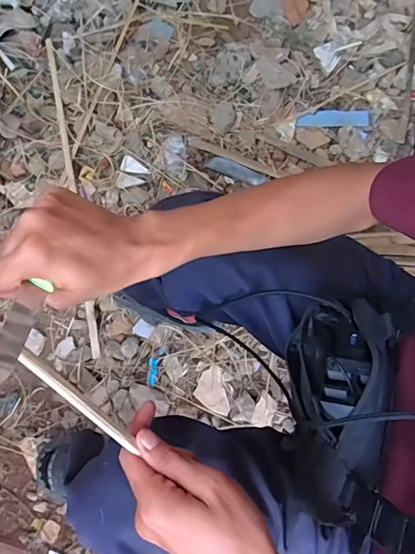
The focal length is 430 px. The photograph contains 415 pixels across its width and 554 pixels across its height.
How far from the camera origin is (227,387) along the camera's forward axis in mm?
998

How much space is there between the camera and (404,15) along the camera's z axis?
121.5 centimetres

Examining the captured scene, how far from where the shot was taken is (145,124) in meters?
1.15

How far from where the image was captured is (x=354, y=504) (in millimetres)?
391

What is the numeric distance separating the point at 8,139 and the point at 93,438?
2.640 ft

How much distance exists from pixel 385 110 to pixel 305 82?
0.727ft

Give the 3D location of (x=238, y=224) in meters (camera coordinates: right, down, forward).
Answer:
(0.028, -0.049, 0.398)

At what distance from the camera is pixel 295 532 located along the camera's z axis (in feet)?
1.55

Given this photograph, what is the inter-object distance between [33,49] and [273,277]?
1.09 meters

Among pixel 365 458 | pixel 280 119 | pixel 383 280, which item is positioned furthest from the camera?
pixel 280 119

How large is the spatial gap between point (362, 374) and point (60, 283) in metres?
0.32

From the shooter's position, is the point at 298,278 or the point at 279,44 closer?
the point at 298,278

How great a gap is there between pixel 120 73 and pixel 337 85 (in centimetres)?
58.4

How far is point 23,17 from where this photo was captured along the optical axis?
1.21 m

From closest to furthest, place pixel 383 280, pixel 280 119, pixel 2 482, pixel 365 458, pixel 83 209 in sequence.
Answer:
pixel 83 209 < pixel 365 458 < pixel 383 280 < pixel 2 482 < pixel 280 119

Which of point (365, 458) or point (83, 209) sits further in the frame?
point (365, 458)

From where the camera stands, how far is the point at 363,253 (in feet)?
2.15

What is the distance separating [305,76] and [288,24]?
0.490 feet

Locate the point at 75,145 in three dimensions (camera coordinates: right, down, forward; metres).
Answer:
(-0.341, -0.337, 1.117)

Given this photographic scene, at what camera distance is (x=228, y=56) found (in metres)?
1.19

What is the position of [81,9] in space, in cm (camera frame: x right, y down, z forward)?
(-35.1, -74.2, 120.6)

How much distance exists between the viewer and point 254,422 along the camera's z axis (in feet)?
3.19

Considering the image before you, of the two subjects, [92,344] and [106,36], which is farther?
[106,36]
